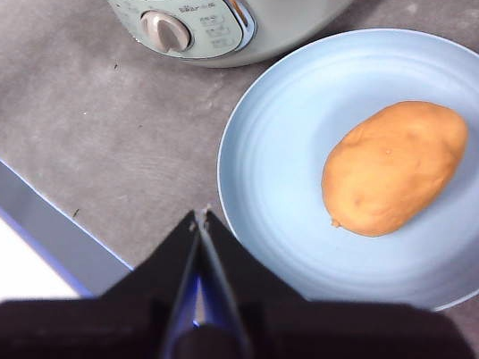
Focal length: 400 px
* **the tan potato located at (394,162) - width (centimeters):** 6
